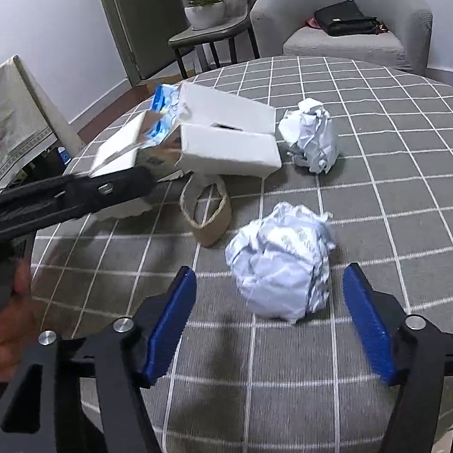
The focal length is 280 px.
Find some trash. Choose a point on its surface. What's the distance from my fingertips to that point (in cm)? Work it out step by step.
Where the fingertips would meet: pixel (271, 272), depth ≈ 12.9 cm
Trash: pixel (278, 262), depth ≈ 12.5 cm
Forward = object depth - fingertip depth = 12.5 - 12.9 = -0.4 cm
Right of the fingertips ≈ 0.3 cm
Down from the fingertips ≈ -0.6 cm
Distance = √(forward² + right² + down²) = √((-0.4)² + 0.3² + (-0.6)²) = 0.8 cm
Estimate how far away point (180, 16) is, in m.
2.439
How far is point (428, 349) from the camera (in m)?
0.061
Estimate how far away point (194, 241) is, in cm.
18.4
